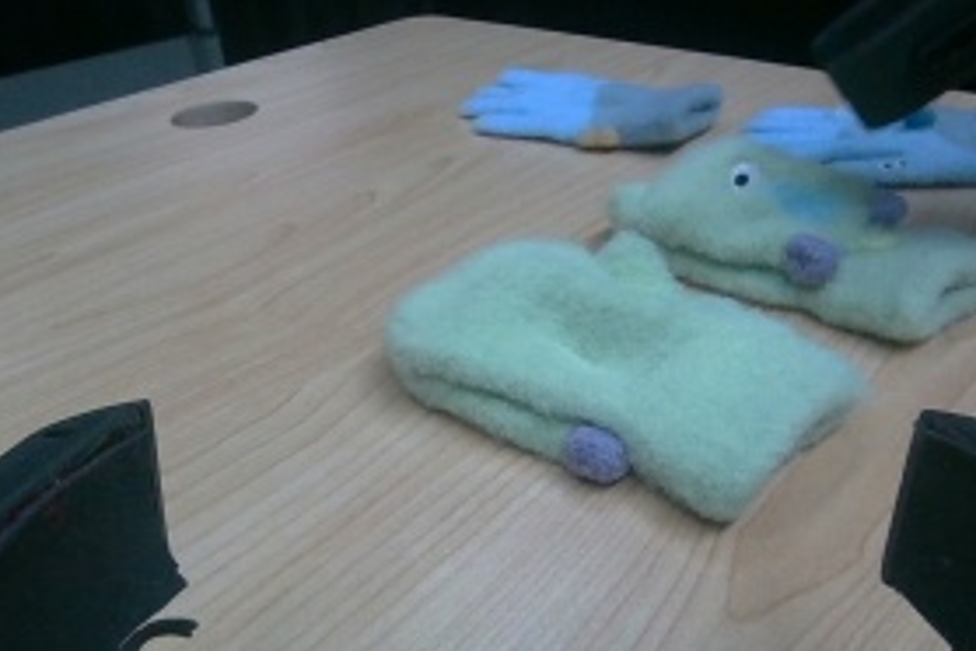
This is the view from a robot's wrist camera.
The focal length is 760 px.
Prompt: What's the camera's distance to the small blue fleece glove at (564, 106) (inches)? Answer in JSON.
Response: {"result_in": 14.9}

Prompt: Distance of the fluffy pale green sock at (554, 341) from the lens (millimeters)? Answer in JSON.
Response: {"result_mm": 198}

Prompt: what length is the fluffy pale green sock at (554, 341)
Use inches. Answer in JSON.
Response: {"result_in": 4.2}

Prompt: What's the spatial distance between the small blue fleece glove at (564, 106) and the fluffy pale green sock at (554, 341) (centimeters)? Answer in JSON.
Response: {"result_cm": 22.7}

